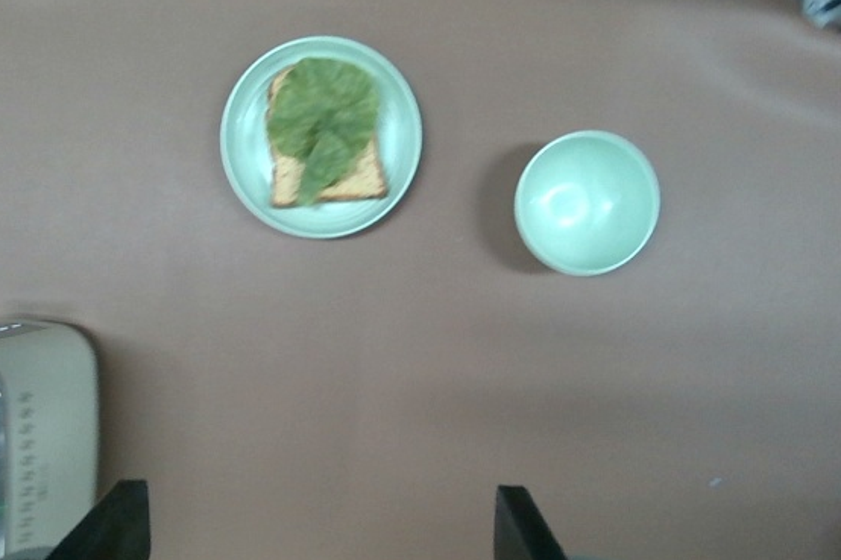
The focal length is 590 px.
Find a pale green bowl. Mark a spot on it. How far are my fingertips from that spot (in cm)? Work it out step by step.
Where the fingertips would meet: pixel (323, 517), depth ≈ 16.4 cm
Pale green bowl: pixel (586, 201), depth ≈ 60.0 cm
Ahead = object depth − fingertip depth = 60.0 − 16.4 = 43.6 cm
Right of the fingertips ≈ 24.2 cm
Down from the fingertips ≈ -15.8 cm
Distance = √(ahead² + right² + down²) = √(43.6² + 24.2² + (-15.8)²) = 52.3 cm
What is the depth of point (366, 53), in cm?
58.7
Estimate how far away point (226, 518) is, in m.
0.637
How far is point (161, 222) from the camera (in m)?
0.621
